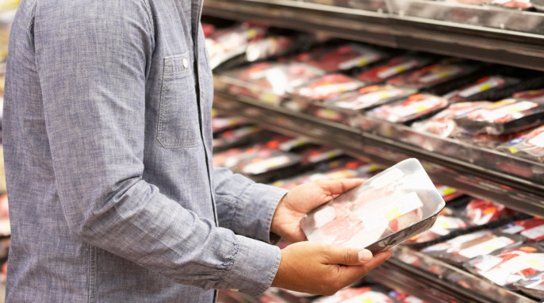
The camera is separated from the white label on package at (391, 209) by 1431 millimeters.
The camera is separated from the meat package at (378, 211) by 1450 millimeters.
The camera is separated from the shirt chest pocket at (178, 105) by 1334 millimeters.
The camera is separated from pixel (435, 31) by 1658 millimeters.
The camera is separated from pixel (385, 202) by 1456 millimeters.
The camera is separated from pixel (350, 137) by 1882 millimeters.
